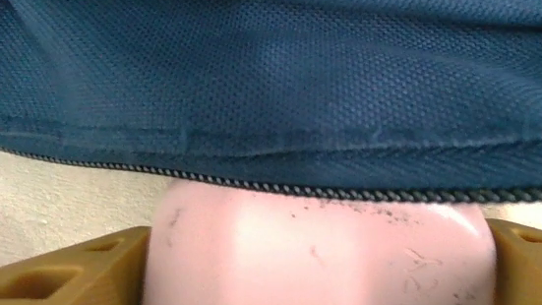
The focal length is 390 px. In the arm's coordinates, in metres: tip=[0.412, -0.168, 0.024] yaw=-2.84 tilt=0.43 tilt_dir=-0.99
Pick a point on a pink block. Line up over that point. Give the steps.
Pink block: pixel (295, 283)
Where the gripper would land: (314, 238)
Gap right in the image ≈ 0.000 m
Gap up in the image ≈ 0.002 m
Image right, in the arm's axes = (cos(yaw), sin(yaw)) = (cos(-2.84), sin(-2.84)) = (-0.955, -0.297)
Image up, in the arm's axes = (-sin(yaw), cos(yaw)) = (0.297, -0.955)
Move = gap right · image right + gap up · image up = 0.000 · (-0.955, -0.297) + 0.002 · (0.297, -0.955) = (0.001, -0.002) m
Goal = tip + move = (0.412, -0.168) + (0.001, -0.002) = (0.413, -0.170) m
Length of the move = √(0.001² + (-0.002)²) = 0.002 m
Lined up before the move (within 0.02 m)? 0.002 < 0.02, so yes
